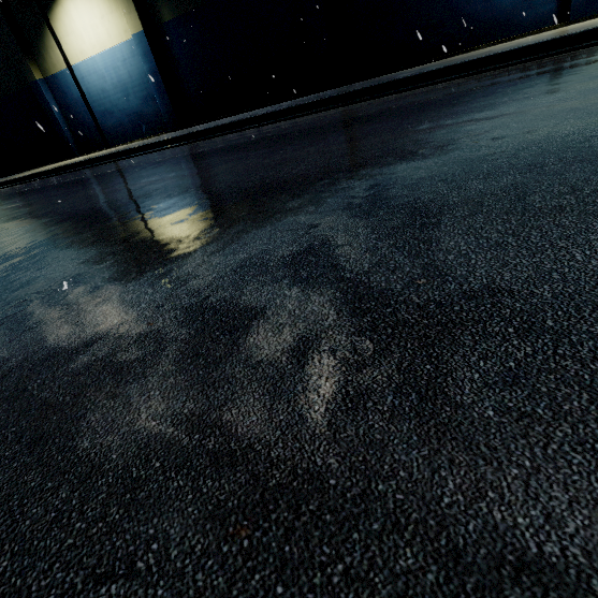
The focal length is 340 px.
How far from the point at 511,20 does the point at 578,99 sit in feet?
49.7

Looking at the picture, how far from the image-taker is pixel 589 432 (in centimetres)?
72

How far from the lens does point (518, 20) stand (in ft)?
44.6

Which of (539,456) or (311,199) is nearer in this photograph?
(539,456)

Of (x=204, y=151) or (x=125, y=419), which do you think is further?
(x=204, y=151)

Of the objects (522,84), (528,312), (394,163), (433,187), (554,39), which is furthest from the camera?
(554,39)

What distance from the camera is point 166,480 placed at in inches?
33.3

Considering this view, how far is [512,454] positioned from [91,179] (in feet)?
32.9

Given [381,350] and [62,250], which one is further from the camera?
[62,250]

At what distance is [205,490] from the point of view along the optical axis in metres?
0.80

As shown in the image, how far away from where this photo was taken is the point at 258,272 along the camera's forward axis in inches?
67.3

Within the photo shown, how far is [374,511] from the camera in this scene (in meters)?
0.69

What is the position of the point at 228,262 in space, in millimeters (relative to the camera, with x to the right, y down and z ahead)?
(-398, -206, 1902)

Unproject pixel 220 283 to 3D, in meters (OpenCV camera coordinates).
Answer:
(-0.39, -0.08, 1.70)

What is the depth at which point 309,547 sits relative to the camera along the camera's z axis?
661 mm

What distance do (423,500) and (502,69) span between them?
9.03 m

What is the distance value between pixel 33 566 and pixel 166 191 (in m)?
4.22

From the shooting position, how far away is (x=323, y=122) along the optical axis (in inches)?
261

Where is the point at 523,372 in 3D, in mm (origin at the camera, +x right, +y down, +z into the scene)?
(558, 180, 877)

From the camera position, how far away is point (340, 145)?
13.5 ft

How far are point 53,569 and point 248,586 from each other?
17.5 inches

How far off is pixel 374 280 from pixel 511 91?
15.4 feet

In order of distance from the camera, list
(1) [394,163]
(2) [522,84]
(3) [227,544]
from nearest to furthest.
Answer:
1. (3) [227,544]
2. (1) [394,163]
3. (2) [522,84]
